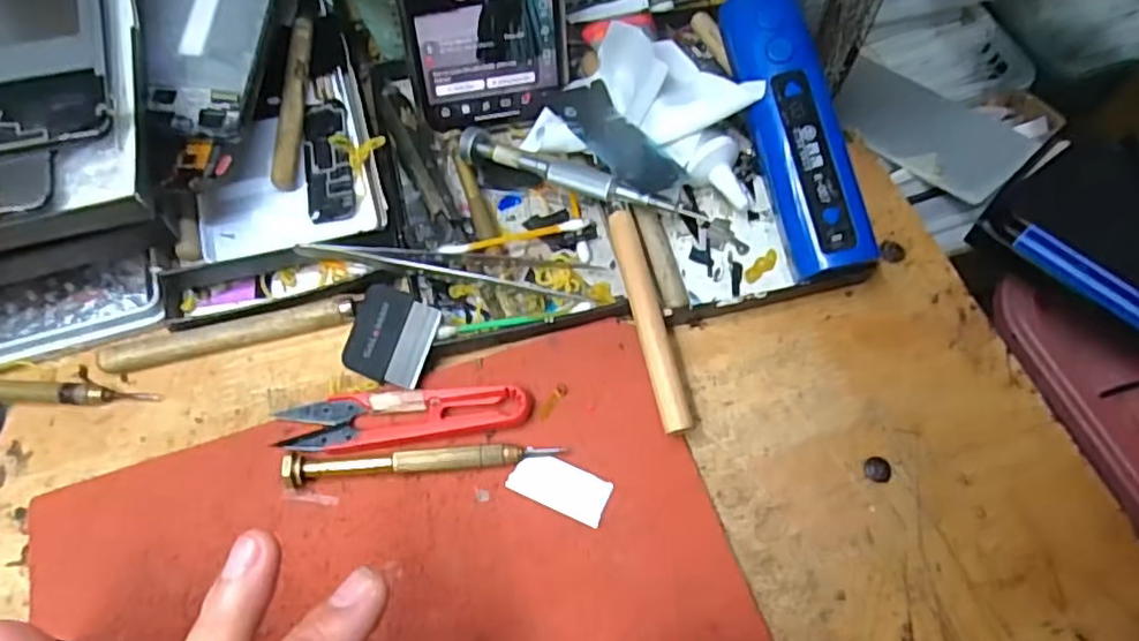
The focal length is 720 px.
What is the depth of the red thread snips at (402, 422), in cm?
28.9
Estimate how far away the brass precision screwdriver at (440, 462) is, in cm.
28.1
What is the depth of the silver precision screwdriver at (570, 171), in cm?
31.6
